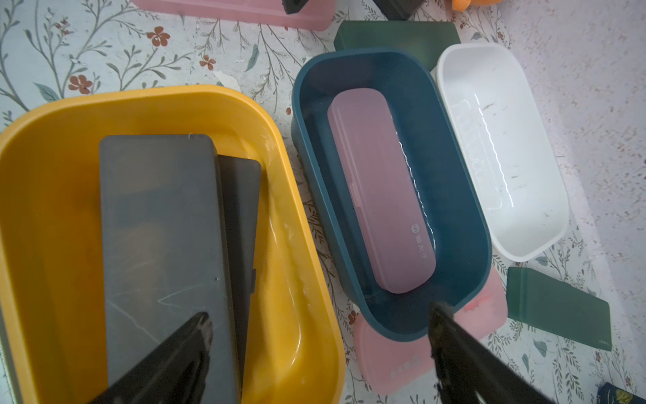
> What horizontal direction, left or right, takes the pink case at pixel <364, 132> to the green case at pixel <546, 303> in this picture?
right
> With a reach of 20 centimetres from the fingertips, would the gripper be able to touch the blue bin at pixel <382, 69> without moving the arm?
no
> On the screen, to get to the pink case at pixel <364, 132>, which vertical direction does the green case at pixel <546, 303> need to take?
up
